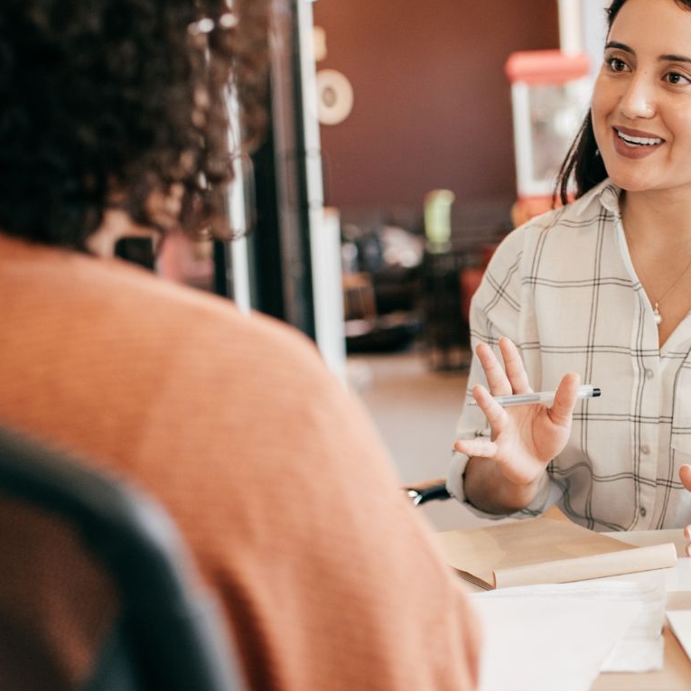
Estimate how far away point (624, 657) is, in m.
1.278
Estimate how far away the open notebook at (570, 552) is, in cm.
139.8
